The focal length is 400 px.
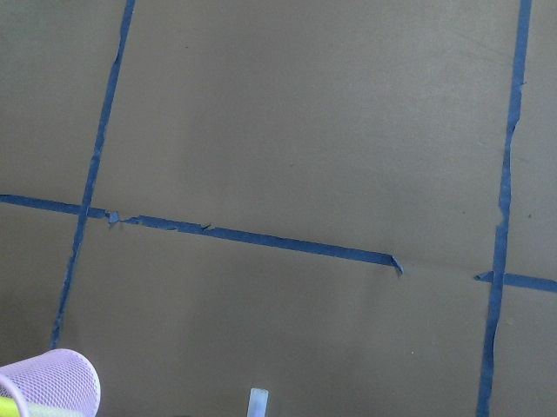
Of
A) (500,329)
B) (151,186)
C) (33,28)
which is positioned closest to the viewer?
(500,329)

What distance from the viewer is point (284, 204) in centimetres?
38.4

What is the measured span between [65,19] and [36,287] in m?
0.295

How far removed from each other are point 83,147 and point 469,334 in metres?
0.415

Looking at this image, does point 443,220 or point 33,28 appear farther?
point 33,28

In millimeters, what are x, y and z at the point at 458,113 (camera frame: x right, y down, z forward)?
(166, -88, 375)

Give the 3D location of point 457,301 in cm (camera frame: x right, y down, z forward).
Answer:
(15.5, 8.3, 35.1)

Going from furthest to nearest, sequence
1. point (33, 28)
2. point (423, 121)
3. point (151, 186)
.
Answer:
point (33, 28) → point (151, 186) → point (423, 121)

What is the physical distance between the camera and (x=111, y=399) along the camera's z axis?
0.379 m

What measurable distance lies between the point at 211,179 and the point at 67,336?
209mm

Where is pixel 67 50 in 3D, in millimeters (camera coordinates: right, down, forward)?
(-233, -173, 442)

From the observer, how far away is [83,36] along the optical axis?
1.448ft

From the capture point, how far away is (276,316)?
1.214 ft

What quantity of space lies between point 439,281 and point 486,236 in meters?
0.057

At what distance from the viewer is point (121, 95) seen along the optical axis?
42.5 centimetres

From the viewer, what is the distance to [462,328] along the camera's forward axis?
34.7cm

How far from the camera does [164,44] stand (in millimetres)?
426

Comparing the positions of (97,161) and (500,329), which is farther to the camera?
(97,161)

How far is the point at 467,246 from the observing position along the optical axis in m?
0.357

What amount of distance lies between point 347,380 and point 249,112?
26.8cm

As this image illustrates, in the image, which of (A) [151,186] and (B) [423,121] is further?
(A) [151,186]

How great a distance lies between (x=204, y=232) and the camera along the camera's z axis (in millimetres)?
391

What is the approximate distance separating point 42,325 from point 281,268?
24.6 centimetres
